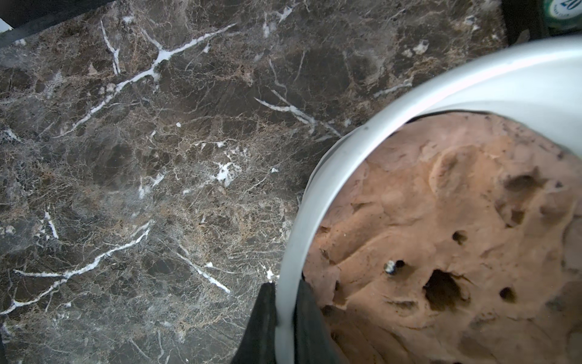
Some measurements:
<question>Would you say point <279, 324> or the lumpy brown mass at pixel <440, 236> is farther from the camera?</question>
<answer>The lumpy brown mass at pixel <440, 236></answer>
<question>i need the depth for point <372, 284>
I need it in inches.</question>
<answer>4.1 in</answer>
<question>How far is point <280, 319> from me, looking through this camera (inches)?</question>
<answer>2.9 in</answer>
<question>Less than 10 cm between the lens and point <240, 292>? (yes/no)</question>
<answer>No</answer>
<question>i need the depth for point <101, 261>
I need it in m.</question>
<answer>0.282 m</answer>
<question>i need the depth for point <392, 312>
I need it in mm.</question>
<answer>103 mm</answer>
